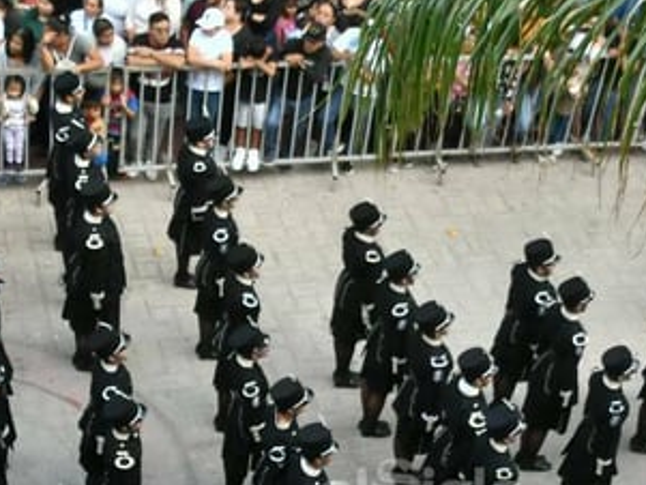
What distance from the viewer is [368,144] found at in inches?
510

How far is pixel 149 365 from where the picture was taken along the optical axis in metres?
10.7

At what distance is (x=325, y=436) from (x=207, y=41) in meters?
4.94

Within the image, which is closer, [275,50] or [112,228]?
[112,228]

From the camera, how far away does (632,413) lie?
35.9 ft

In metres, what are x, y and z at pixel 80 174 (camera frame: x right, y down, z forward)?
(-1.54, -0.43, 10.70)

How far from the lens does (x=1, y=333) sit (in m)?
10.6

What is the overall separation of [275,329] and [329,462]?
139 centimetres

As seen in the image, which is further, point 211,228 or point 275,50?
point 275,50

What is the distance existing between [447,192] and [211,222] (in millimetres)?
3207

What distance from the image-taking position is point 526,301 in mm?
9915

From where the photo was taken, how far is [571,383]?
9.73 m

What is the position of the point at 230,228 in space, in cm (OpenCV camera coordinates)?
(-56, -8, 1023)

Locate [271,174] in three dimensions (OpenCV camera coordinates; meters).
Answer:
(-0.40, -0.51, 12.95)

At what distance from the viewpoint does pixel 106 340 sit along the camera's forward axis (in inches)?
347

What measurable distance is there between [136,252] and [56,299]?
80 cm

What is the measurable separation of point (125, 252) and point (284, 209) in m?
1.32

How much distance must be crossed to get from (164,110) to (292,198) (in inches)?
46.6

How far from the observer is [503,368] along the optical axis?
402 inches

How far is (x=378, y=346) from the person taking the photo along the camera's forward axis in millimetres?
9836
